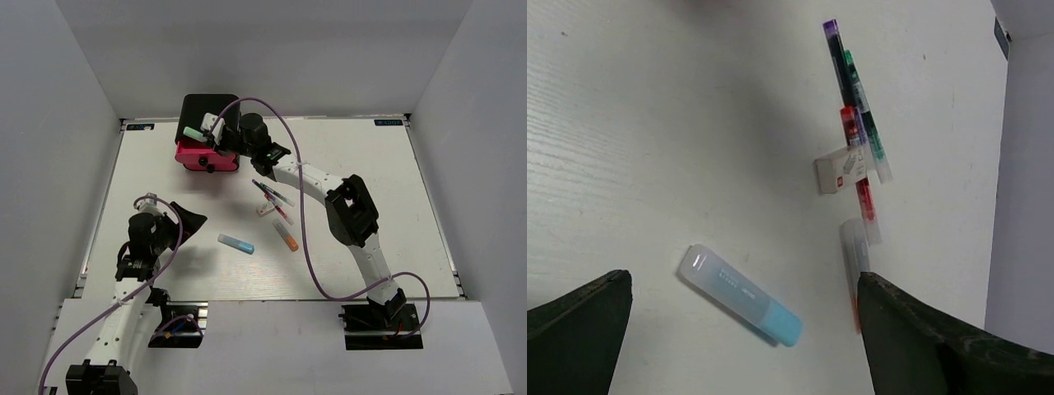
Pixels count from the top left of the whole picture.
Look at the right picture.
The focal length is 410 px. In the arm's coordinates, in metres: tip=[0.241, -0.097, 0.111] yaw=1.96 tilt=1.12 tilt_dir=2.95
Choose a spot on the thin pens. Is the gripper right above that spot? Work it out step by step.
Thin pens: pixel (855, 93)
Going straight down, the gripper lands at: (602, 261)
Error right in the image: about 0.237 m
Error up in the image: about 0.138 m
Image right, in the arm's axes = (cos(yaw), sin(yaw)) = (cos(1.96), sin(1.96)) = (-0.379, 0.925)
Image up, in the arm's axes = (-sin(yaw), cos(yaw)) = (-0.925, -0.379)
Move = error right * image right + error up * image up = 0.237 * (-0.379, 0.925) + 0.138 * (-0.925, -0.379) = (-0.217, 0.167) m
Target = tip + move = (0.241, -0.097) + (-0.217, 0.167) = (0.024, 0.070) m
Distance to move = sqrt((-0.217)^2 + 0.167^2) = 0.274 m
Lined up (within 0.02 m)? 0.274 >= 0.02, so no
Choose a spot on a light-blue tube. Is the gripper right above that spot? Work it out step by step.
Light-blue tube: pixel (739, 309)
Going straight down, the gripper lands at: (602, 261)
Error right in the image: about 0.090 m
Error up in the image: about -0.038 m
Image right, in the arm's axes = (cos(yaw), sin(yaw)) = (cos(1.96), sin(1.96)) = (-0.379, 0.925)
Image up, in the arm's axes = (-sin(yaw), cos(yaw)) = (-0.925, -0.379)
Move = error right * image right + error up * image up = 0.090 * (-0.379, 0.925) + (-0.038) * (-0.925, -0.379) = (0.001, 0.098) m
Target = tip + move = (0.241, -0.097) + (0.001, 0.098) = (0.242, 0.001) m
Distance to move = sqrt(0.001^2 + 0.098^2) = 0.098 m
Lined up (within 0.02 m)? 0.098 >= 0.02, so no
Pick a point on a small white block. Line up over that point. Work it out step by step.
Small white block: pixel (842, 172)
Going straight down, the gripper lands at: (602, 261)
Error right in the image: about 0.205 m
Error up in the image: about 0.063 m
Image right, in the arm's axes = (cos(yaw), sin(yaw)) = (cos(1.96), sin(1.96)) = (-0.379, 0.925)
Image up, in the arm's axes = (-sin(yaw), cos(yaw)) = (-0.925, -0.379)
Move = error right * image right + error up * image up = 0.205 * (-0.379, 0.925) + 0.063 * (-0.925, -0.379) = (-0.136, 0.166) m
Target = tip + move = (0.241, -0.097) + (-0.136, 0.166) = (0.105, 0.069) m
Distance to move = sqrt((-0.136)^2 + 0.166^2) = 0.215 m
Lined up to begin with (within 0.02 m)? 0.215 >= 0.02, so no
